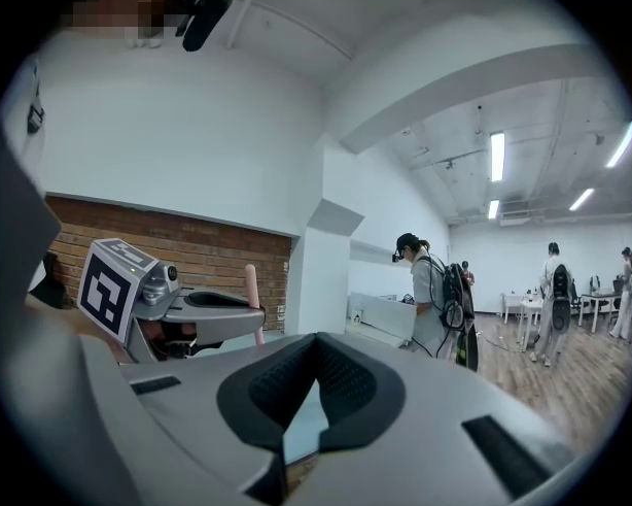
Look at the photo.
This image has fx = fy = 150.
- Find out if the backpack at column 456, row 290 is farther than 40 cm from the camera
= yes
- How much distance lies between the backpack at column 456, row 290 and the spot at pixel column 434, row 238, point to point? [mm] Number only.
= 2663
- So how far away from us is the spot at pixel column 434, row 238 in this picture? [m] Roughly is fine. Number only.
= 2.84
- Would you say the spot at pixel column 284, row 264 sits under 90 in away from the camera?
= yes
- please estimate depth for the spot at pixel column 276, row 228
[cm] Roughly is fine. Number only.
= 91
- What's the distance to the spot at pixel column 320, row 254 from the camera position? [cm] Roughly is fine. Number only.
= 103
